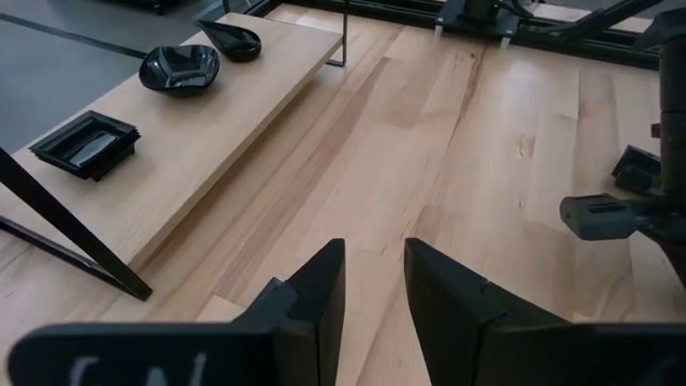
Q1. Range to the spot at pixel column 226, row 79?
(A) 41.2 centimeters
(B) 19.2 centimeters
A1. (A) 41.2 centimeters

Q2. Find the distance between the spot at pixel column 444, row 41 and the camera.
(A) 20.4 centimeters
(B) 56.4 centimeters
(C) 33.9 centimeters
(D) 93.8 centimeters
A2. (B) 56.4 centimeters

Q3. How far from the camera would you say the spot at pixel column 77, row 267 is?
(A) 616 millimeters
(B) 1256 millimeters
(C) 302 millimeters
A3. (C) 302 millimeters

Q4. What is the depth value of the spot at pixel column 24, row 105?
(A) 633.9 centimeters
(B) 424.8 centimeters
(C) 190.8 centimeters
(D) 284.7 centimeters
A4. (C) 190.8 centimeters

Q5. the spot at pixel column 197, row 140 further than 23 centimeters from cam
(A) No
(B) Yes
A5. (B) Yes

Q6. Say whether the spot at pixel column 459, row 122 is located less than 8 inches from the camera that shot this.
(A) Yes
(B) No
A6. (B) No

